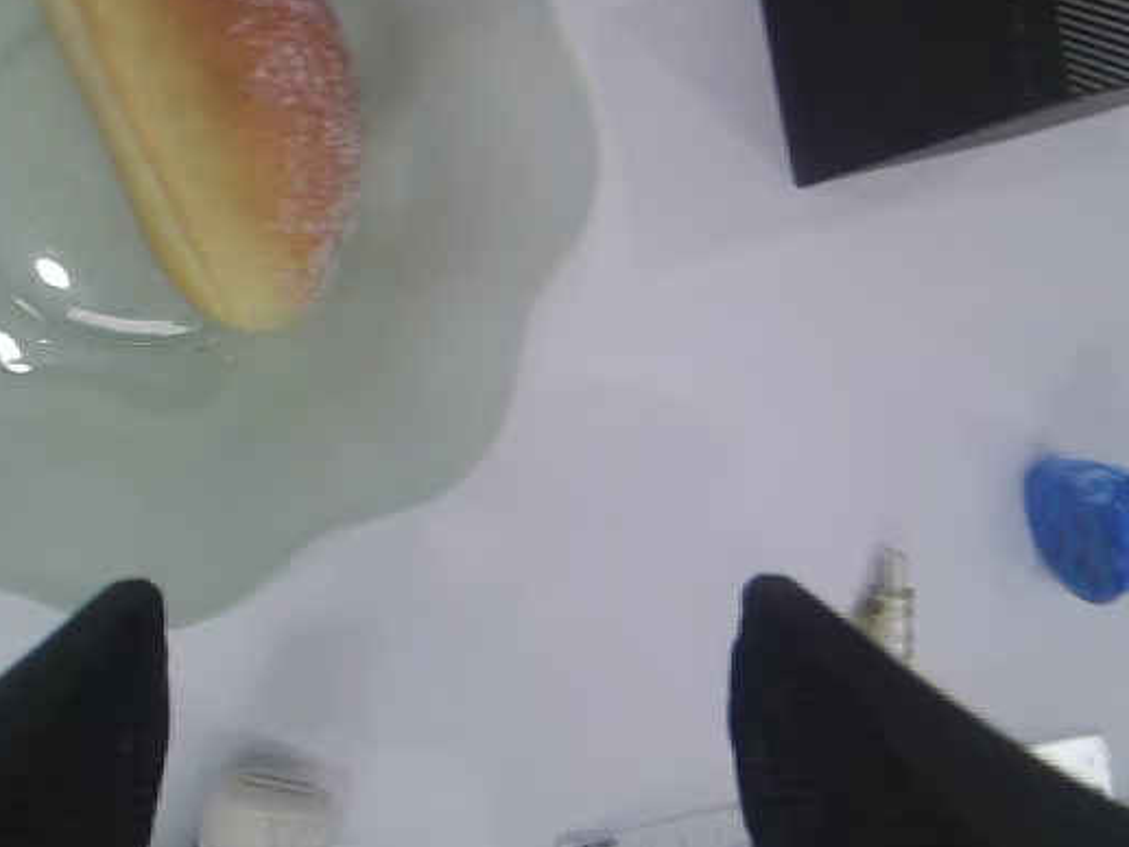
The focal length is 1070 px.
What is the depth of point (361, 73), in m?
0.284
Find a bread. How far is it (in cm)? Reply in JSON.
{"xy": [195, 27], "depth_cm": 22.9}
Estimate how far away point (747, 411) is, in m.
0.315
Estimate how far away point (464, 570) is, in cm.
30.3
